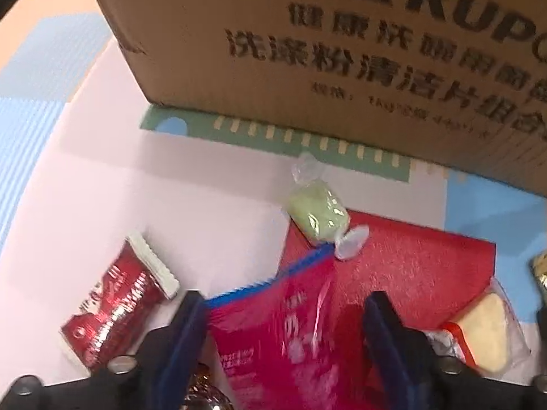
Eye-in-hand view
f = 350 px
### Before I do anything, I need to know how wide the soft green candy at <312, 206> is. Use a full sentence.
A grasp on the soft green candy at <312, 206> requires a jaw opening of about 1.9cm.

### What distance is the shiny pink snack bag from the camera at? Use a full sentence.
The shiny pink snack bag lies at roughly 9.7cm from the camera.

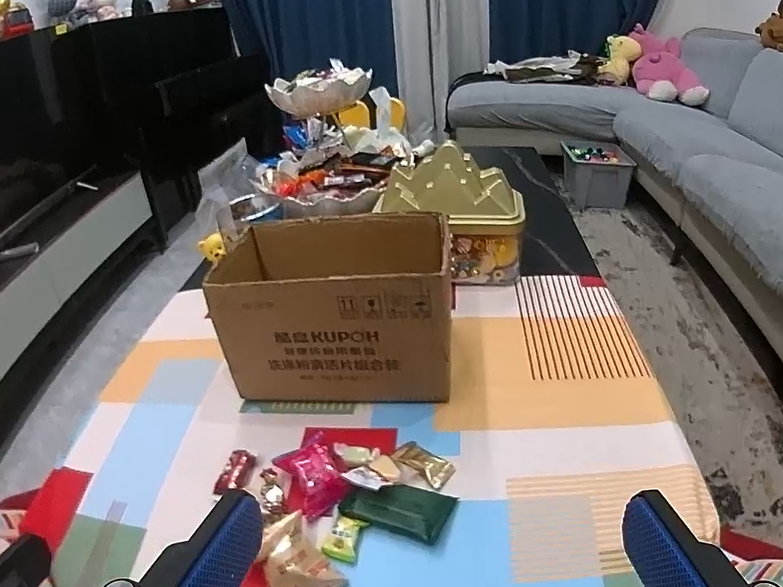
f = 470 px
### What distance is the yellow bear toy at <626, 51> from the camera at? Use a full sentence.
The yellow bear toy at <626, 51> lies at roughly 210.3cm from the camera.

